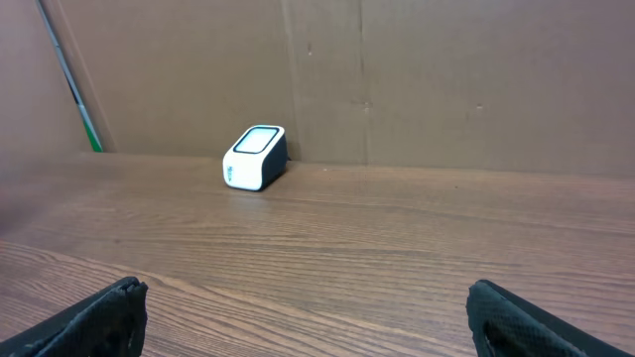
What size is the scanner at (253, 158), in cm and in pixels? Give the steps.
Real size ~ 12.5 cm
Opposite edges: (223, 158), (288, 158)
Apparent size = 288 - 223 = 65 px
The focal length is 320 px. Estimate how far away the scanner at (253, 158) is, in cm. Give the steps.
Depth = focal length * real size / apparent size = 320 * 12.5 / 65 = 61.5 cm
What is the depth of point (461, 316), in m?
0.302
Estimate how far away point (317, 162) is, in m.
0.693
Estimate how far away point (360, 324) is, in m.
0.307
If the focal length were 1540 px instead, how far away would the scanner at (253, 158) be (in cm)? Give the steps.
Depth = focal length * real size / apparent size = 1540 * 12.5 / 65 = 296.2 cm
